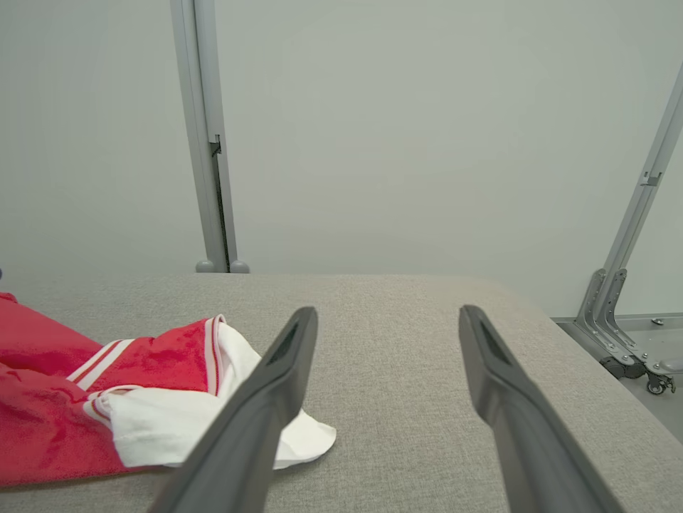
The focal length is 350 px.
depth order the garment at column 12, row 399 vs pixel column 441, row 204 - farther - pixel column 441, row 204
lens-to-pixel column 437, row 471 distance - 21 centimetres
measured depth of pixel column 567, row 120 - 74 centimetres
nearer the camera, pixel column 337, row 393 or pixel column 417, row 479 - pixel column 417, row 479
